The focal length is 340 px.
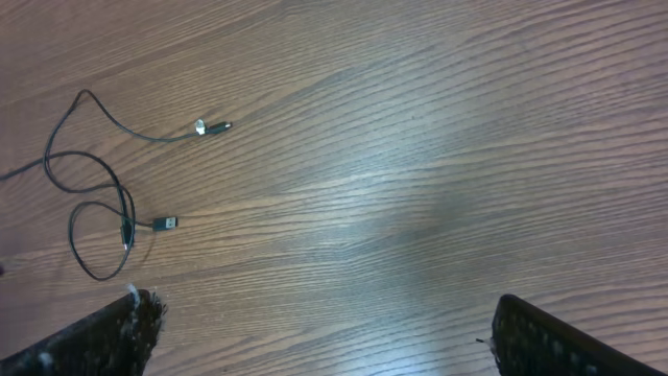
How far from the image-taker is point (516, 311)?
8.5 cm

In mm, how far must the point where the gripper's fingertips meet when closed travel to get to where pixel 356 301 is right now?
309

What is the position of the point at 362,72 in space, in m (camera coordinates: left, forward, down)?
(-0.036, 0.381, -0.128)

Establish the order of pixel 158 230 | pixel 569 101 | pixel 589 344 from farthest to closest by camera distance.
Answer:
pixel 158 230
pixel 569 101
pixel 589 344

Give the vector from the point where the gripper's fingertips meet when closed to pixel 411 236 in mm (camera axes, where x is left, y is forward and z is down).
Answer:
(-89, 279, 20)

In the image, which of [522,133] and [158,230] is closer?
[522,133]

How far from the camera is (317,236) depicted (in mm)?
394

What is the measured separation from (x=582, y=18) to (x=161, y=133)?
491 mm

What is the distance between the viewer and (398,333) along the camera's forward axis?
378 millimetres

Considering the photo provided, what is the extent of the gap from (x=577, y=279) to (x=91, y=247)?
587 mm

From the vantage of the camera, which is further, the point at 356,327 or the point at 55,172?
the point at 55,172

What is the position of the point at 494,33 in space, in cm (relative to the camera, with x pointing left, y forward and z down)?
(-17.2, 35.4, -16.1)

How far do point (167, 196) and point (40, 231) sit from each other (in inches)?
8.26

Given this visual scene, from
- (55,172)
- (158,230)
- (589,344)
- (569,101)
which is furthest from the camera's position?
(55,172)

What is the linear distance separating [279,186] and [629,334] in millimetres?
393

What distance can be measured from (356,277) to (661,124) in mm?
339

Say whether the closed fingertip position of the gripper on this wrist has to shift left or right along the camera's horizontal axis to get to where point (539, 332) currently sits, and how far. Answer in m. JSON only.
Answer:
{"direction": "right", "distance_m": 0.047}

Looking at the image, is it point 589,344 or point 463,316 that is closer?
point 589,344

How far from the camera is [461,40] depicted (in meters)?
0.360

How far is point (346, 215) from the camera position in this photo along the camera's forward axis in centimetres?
38.7

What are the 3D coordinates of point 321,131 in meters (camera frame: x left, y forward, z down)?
(0.010, 0.391, -0.064)

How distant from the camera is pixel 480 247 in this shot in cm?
36.0

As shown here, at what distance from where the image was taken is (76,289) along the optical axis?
461 mm

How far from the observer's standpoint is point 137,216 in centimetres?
44.0

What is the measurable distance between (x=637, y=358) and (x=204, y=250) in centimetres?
47.8

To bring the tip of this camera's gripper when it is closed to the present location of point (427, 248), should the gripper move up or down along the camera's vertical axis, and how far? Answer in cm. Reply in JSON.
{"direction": "down", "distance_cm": 3.2}

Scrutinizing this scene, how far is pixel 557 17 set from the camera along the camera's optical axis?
1.122 ft
